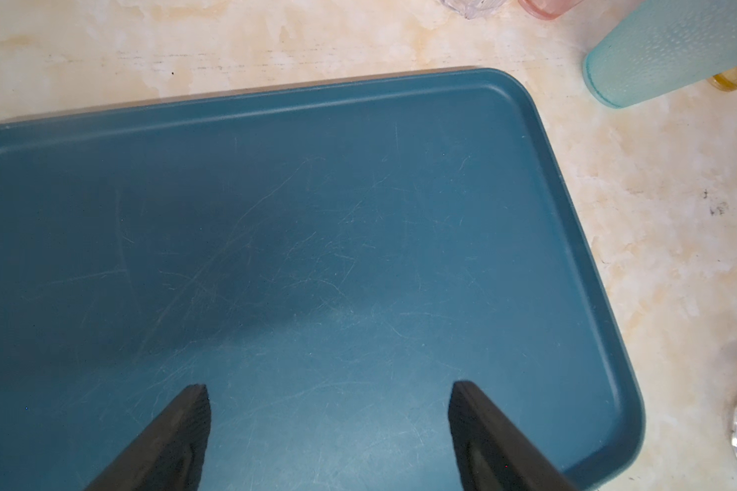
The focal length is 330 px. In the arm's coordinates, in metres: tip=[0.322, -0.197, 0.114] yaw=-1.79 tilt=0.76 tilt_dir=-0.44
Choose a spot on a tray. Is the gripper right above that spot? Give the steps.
Tray: pixel (326, 250)
Spot straight below the gripper: (287, 359)
Error right in the picture ≈ 0.022 m
Error up in the picture ≈ 0.058 m
Picture right, in the arm's axes = (cos(yaw), sin(yaw)) = (cos(-1.79), sin(-1.79)) = (-0.217, -0.976)
Picture up, in the arm's axes = (-sin(yaw), cos(yaw)) = (0.976, -0.217)
Move = error right · picture right + error up · picture up = 0.022 · (-0.217, -0.976) + 0.058 · (0.976, -0.217) = (0.052, -0.034) m
Goal = tip + move = (0.322, -0.197) + (0.052, -0.034) = (0.374, -0.231) m
Distance to move = √(0.052² + (-0.034)²) = 0.062 m
Lined up (within 0.02 m)? 0.062 ≥ 0.02, so no
